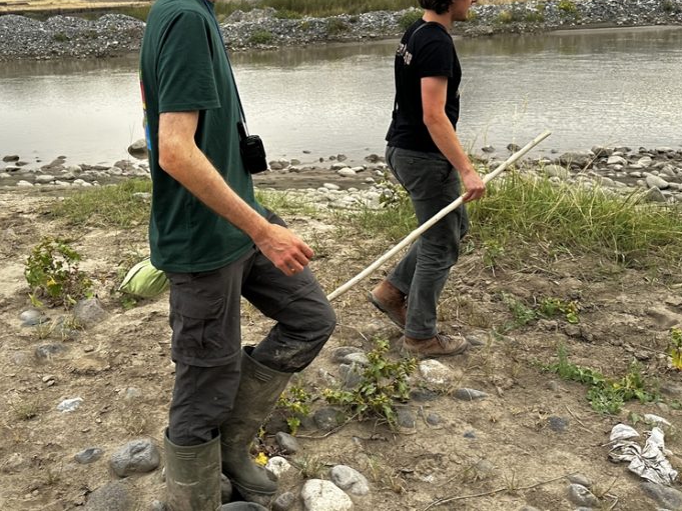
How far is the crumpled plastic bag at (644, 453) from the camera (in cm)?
283.0
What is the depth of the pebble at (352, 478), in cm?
278.3
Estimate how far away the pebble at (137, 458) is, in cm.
290.4
